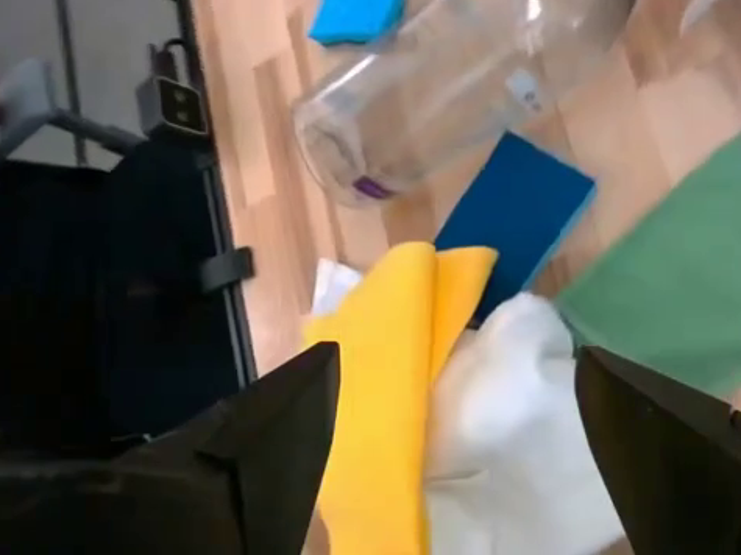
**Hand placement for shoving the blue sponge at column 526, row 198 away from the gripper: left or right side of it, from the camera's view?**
Left.

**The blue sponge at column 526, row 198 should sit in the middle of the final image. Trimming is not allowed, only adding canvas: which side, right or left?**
Right.

